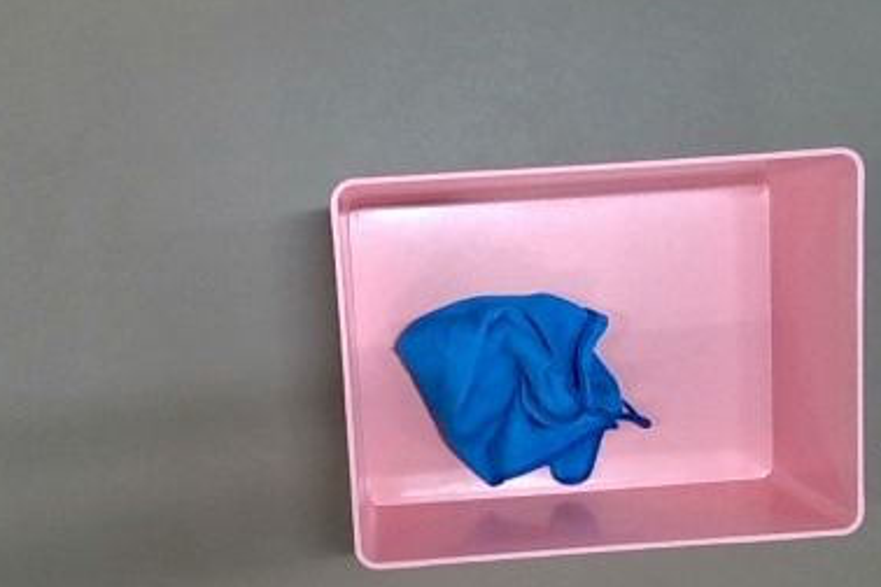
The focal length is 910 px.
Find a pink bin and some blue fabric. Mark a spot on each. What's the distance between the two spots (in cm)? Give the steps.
Pink bin: pixel (721, 264), depth ≈ 64.1 cm
Blue fabric: pixel (513, 380), depth ≈ 61.6 cm
Difference across the image ≈ 17.3 cm
Depth difference = 64.1 - 61.6 = 2.5 cm
Straight-line distance = √(difference across the image² + depth difference²) = √(17.3² + 2.5²) = 17.5 cm
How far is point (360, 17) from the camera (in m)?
0.618
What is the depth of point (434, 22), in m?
0.619
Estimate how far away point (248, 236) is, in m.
0.638
